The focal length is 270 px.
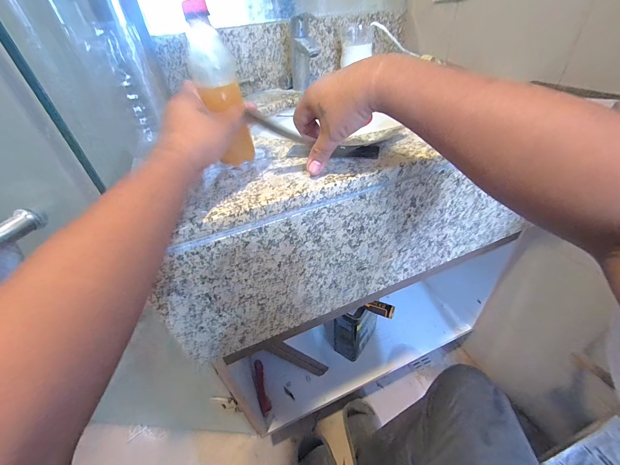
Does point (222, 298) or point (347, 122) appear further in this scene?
point (222, 298)

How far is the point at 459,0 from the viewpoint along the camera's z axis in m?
0.684

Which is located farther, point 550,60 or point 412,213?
point 550,60

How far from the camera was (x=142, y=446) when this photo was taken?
2.887ft

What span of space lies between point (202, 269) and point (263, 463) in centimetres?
85.2

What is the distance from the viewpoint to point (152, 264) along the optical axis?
0.793 ft

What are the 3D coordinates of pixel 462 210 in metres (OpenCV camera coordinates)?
(0.265, -0.038, 0.471)

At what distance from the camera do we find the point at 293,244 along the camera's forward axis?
362 millimetres

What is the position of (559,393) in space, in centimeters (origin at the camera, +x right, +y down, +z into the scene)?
(67.5, 43.5, 73.3)

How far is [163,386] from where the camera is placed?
97.5 centimetres

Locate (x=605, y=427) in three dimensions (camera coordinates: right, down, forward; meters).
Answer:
(0.593, 0.392, 0.543)

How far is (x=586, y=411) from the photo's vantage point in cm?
68.1

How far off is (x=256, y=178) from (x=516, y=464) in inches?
23.26

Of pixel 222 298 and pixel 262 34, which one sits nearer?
pixel 222 298

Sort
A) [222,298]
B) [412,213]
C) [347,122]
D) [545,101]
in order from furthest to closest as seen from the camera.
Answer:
1. [412,213]
2. [222,298]
3. [347,122]
4. [545,101]

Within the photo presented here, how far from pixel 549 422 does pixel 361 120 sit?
3.411 feet

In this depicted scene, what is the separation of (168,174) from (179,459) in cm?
107.7

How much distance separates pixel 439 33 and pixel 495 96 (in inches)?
29.74

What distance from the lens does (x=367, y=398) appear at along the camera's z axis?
0.966 m

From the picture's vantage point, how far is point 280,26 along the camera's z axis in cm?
72.4

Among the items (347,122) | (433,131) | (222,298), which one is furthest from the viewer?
(222,298)

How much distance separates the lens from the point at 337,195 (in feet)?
1.130

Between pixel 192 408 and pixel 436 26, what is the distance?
4.804ft
